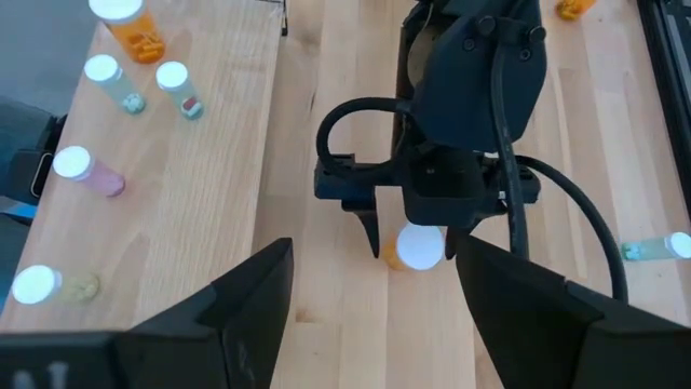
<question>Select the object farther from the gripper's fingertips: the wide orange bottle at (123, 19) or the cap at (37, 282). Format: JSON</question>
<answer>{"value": "wide orange bottle"}</answer>
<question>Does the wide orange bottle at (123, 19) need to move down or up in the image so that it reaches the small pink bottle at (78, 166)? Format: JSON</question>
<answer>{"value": "down"}</answer>
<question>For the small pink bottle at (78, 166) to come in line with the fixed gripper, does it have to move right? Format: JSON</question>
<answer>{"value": true}</answer>
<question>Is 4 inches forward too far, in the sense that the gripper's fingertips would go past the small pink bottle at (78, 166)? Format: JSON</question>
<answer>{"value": false}</answer>
